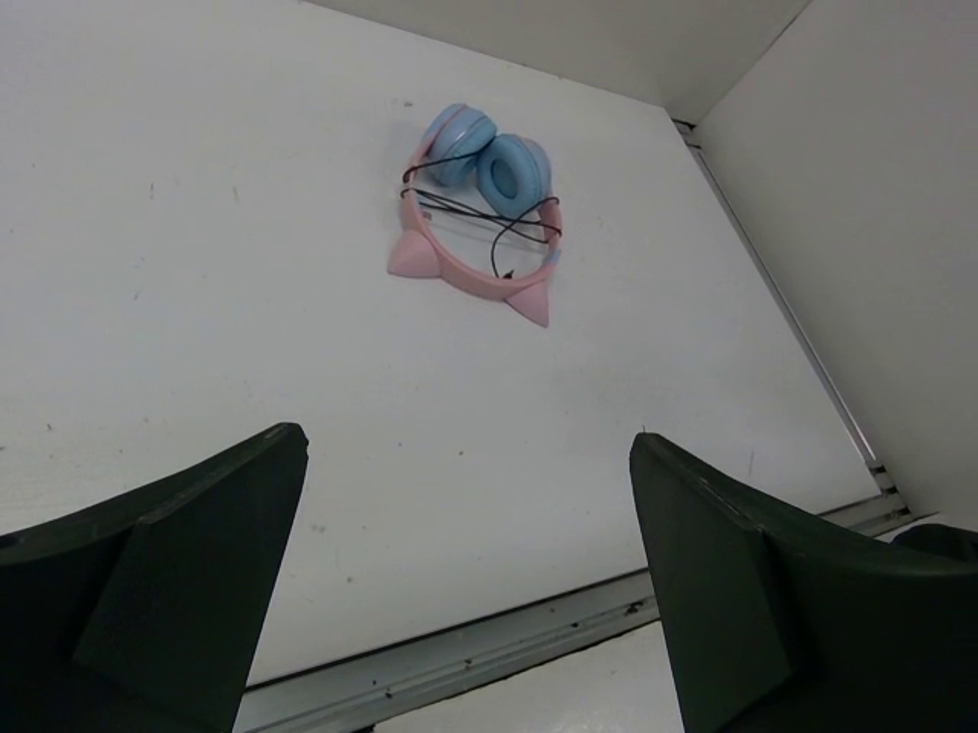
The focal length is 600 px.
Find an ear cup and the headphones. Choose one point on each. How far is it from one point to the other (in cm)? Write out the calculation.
Ear cup: pixel (514, 164), depth ≈ 60.7 cm
Headphones: pixel (463, 144), depth ≈ 59.1 cm
Offset in the image plane ≈ 5.2 cm
Depth offset = 60.7 - 59.1 = 1.6 cm
Total distance = √(offset in the image plane² + depth offset²) = √(5.2² + 1.6²) = 5.4 cm
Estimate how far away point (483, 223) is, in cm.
64.3
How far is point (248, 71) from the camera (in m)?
0.59
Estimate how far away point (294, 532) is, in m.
0.40
